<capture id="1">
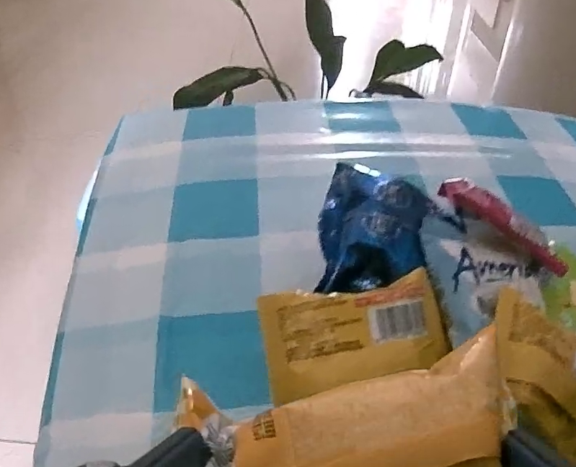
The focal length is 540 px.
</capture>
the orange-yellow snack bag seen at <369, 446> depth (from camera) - 13.6 centimetres
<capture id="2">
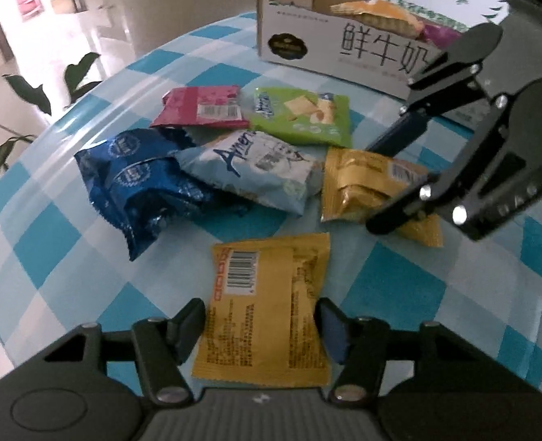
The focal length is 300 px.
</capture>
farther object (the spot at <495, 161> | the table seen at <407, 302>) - The table seen at <407, 302>
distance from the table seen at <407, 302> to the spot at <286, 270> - 7.7 centimetres
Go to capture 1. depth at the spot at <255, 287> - 28.5 centimetres
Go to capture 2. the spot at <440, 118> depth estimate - 26.1 centimetres
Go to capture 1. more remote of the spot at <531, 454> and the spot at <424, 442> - The spot at <424, 442>
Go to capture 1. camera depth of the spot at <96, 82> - 119.4 centimetres
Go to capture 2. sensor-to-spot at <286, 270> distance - 15.1 centimetres
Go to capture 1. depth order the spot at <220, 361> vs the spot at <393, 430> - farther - The spot at <220, 361>
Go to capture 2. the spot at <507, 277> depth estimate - 16.7 centimetres
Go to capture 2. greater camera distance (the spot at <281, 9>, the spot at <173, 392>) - The spot at <281, 9>
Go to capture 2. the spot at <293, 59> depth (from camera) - 28.6 centimetres
